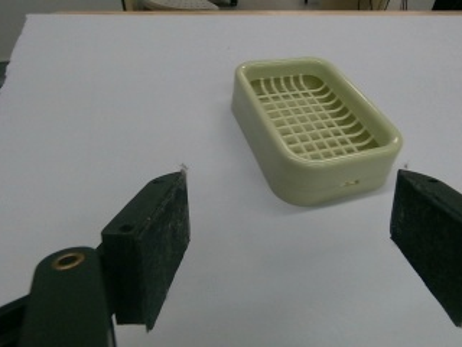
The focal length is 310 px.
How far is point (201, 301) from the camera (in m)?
0.15
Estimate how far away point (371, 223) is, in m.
0.19
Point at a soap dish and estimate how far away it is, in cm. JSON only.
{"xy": [316, 126], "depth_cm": 22.8}
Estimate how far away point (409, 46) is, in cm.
37.9
